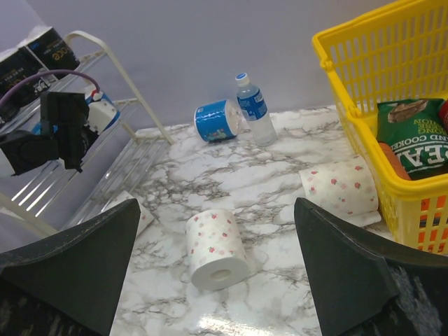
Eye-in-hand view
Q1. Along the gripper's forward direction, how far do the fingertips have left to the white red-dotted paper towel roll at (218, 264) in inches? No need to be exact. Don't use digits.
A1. Four inches

